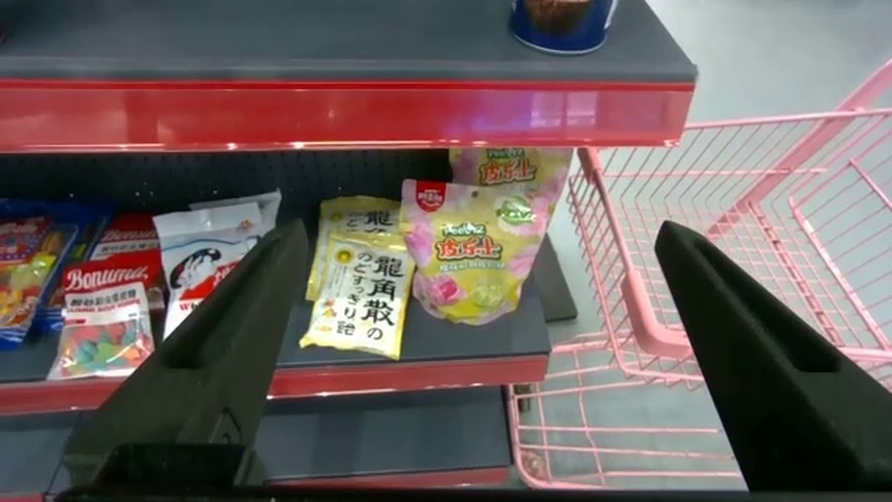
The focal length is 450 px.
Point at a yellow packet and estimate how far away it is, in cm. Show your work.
Position in the image: (357, 320)
Edge pixels: (322, 287), (408, 300)
Span in pixels = √((408 - 322)² + (300 - 287)²) = 87 px
Physical span ≈ 11.9 cm
Depth = focal length × physical span / span in pixels = 450 × 11.9 / 87 = 61.6 cm
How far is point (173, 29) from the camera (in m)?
0.274
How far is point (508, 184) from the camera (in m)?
0.663
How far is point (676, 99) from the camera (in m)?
0.293
